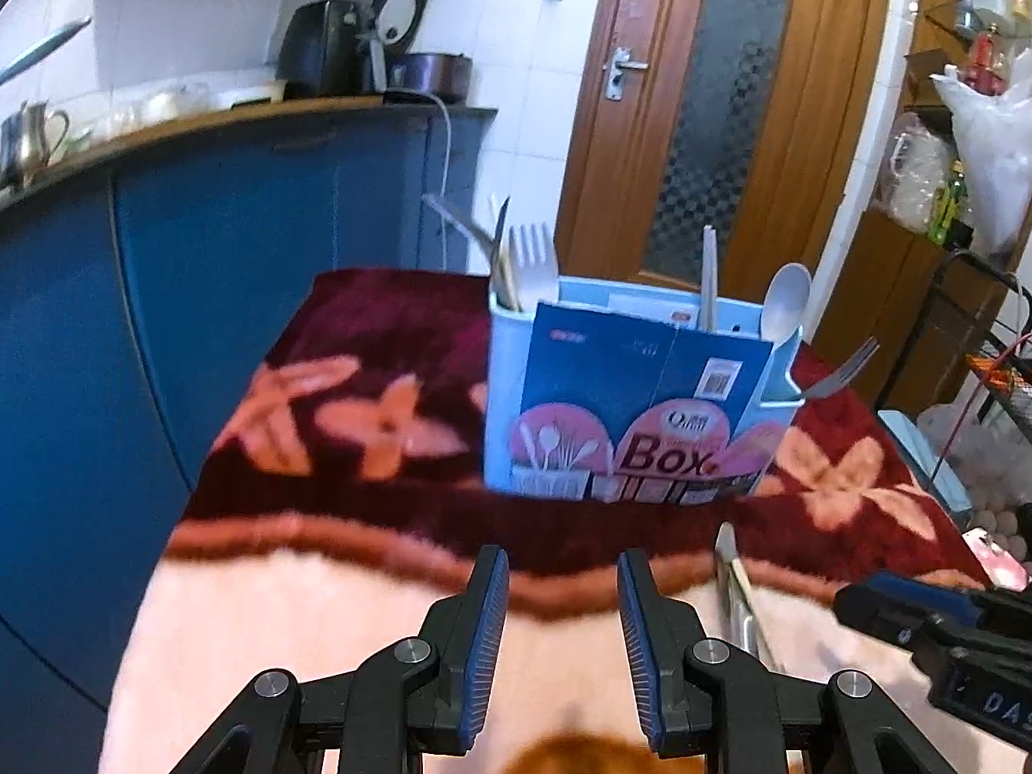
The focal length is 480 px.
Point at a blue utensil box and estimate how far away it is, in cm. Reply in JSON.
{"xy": [609, 398], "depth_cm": 23.0}
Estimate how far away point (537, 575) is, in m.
0.228
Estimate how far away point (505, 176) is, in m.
1.374
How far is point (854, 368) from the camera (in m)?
0.243
